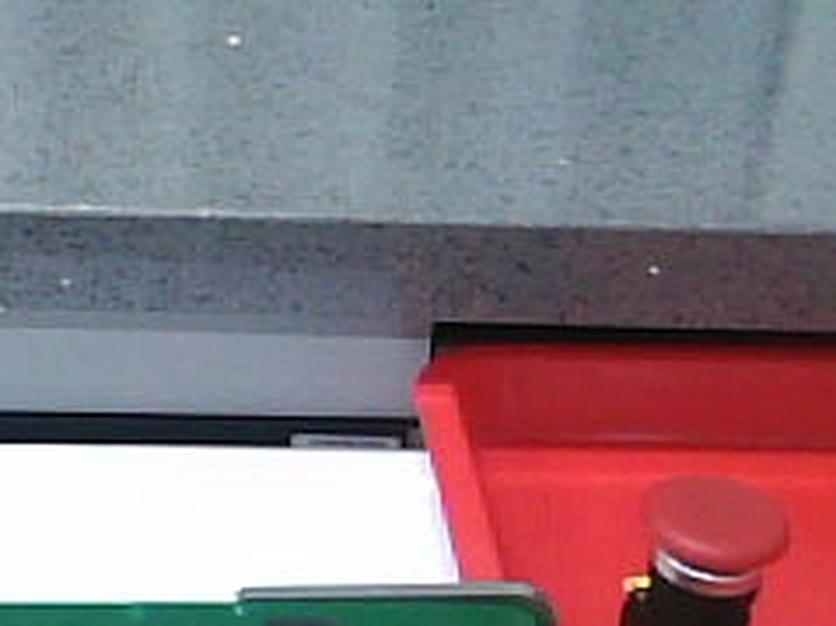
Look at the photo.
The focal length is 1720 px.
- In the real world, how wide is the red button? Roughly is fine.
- 4 cm
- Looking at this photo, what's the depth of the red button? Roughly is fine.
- 45 cm
